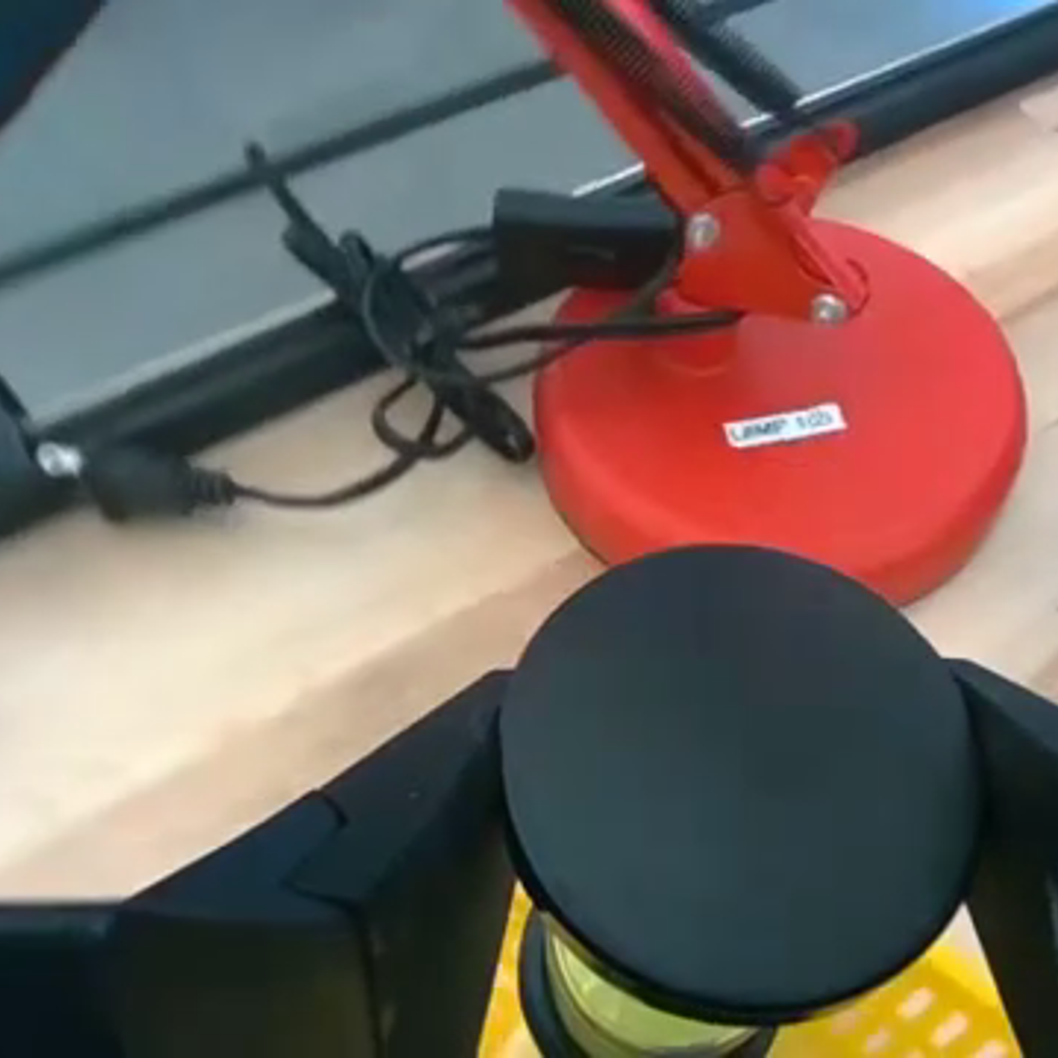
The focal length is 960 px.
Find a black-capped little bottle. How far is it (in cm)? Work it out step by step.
Location: (739, 771)
Opposite edges: (511, 821), (979, 775)
Apparent size = √((979 - 511)² + (821 - 775)²) = 470 px
Actual size ≈ 4.4 cm
Distance from the camera = focal length × actual size / apparent size = 960 × 4.4 / 470 = 9.0 cm
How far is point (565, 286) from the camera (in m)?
0.288
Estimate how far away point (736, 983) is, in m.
0.077
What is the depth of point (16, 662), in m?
0.255
